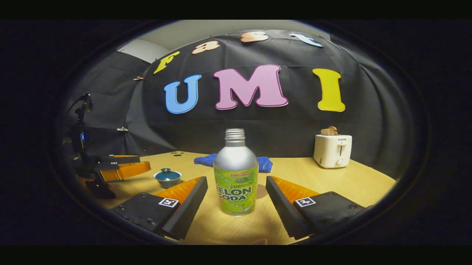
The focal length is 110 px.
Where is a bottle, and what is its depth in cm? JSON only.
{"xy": [235, 162], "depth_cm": 15.3}
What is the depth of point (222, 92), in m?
0.589
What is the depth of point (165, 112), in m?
0.701
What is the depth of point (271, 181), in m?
0.128
